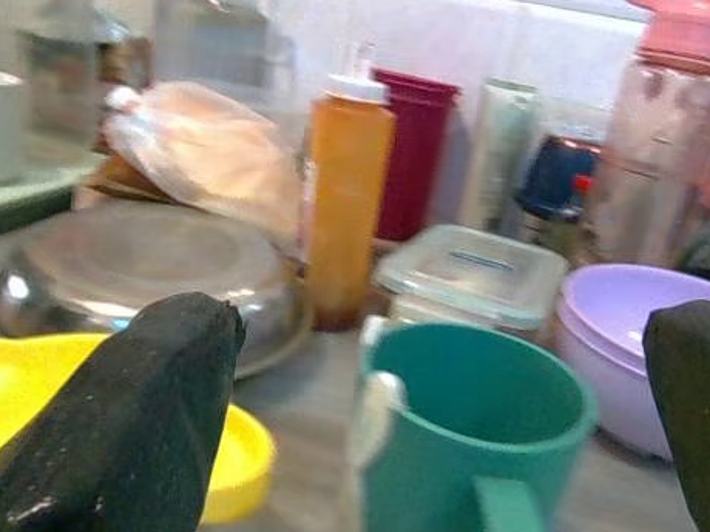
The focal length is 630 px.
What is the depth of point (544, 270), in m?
0.439
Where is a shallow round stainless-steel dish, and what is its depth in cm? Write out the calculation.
Location: (88, 267)
Edge pixels: (10, 256), (310, 310)
Span in the image = sqrt((310 - 10)^2 + (310 - 256)^2) = 305 px
True span ≈ 16.7 cm
Depth = focal length * true span / span in the image = 630 * 16.7 / 305 = 34.5 cm
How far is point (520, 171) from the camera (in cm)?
60.2
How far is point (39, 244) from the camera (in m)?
0.351
